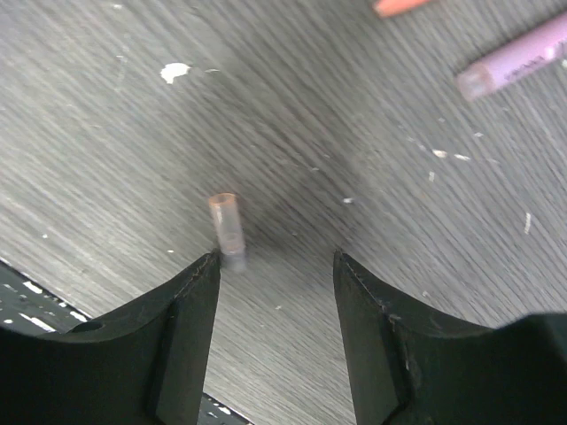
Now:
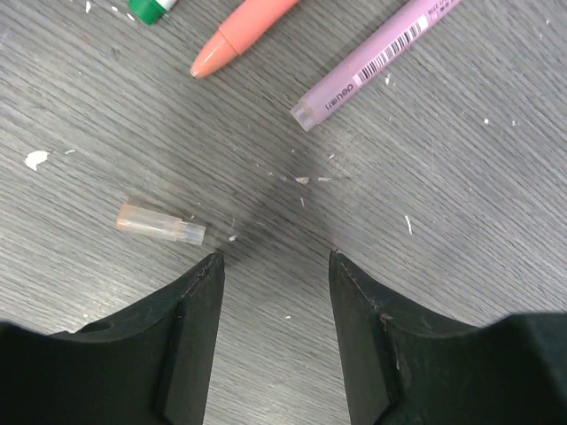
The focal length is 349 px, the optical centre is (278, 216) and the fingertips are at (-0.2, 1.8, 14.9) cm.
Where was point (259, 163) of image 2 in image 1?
[402, 125]
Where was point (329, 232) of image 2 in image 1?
[446, 214]
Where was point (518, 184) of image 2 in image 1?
out of view
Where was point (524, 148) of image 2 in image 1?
out of view
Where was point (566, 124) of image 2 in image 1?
out of view
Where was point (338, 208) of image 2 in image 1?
[465, 191]
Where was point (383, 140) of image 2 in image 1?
[536, 128]
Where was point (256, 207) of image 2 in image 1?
[383, 172]
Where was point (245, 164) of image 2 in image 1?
[388, 123]
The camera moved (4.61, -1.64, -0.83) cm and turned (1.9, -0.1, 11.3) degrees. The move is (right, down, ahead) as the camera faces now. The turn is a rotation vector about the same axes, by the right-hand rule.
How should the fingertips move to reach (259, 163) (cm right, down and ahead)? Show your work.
Same point in image 1: (402, 125)
Lens distortion: small
Without the rotation = (402, 125) rotated by (-1.9, 0.1, -11.3) degrees = (383, 115)
Disparity in x = 383 − 259 = 124 px
Pixels from centre = 383 − 278 = 105 px
Depth = (focal length × move right − pixels from centre × move ahead) / disparity = (349 × 4.61 − 105 × (-0.83)) / 124 = (1608.89 − (-87.15)) / 124 = 1696.04 / 124 = 13.7 cm
Right of the camera = (x − centre x) × depth / focal length = (259 − 278) × 13.7 / 349 = -0.7 cm
Down from the camera = (y − centre y) × depth / focal length = (163 − 216) × 13.7 / 349 = -2.1 cm
Offset = (right, down, depth) − fingertips = (-0.7, -2.1, 13.7) − (-0.2, 1.8, 14.9) = (-0.5, -3.9, -1.2) cm
Would the fingertips close on that exact spot? no
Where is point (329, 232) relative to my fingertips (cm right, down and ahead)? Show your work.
Same point in image 1: (446, 214)
Lens distortion: small
Without the rotation = (446, 214) rotated by (-1.9, 0.1, -11.3) degrees = (444, 193)
Disparity in x = 444 − 329 = 115 px
Pixels from centre = 444 − 278 = 166 px
Depth = (focal length × move right − pixels from centre × move ahead) / disparity = (349 × 4.61 − 166 × (-0.83)) / 115 = (1608.89 − (-137.78)) / 115 = 1746.67 / 115 = 15.2 cm
Right of the camera = (x − centre x) × depth / focal length = (329 − 278) × 15.2 / 349 = 2.2 cm
Down from the camera = (y − centre y) × depth / focal length = (232 − 216) × 15.2 / 349 = 0.7 cm
Offset = (right, down, depth) − fingertips = (2.2, 0.7, 15.2) − (-0.2, 1.8, 14.9) = (2.4, -1.1, 0.3) cm
Would the fingertips close on that exact spot? maybe
